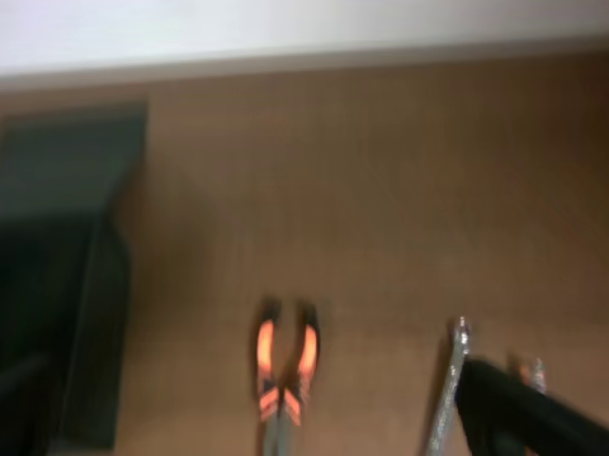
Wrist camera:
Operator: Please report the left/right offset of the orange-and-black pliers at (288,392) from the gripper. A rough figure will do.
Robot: I'd say 1 in to the right.
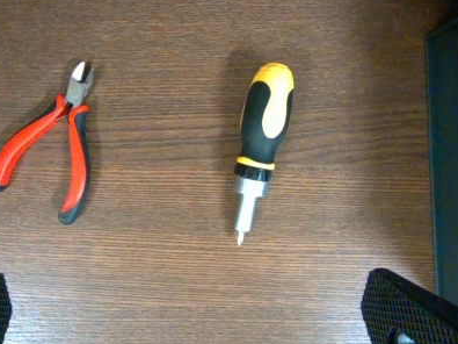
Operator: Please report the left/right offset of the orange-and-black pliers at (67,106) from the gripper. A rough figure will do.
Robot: I'd say 3 in to the left.
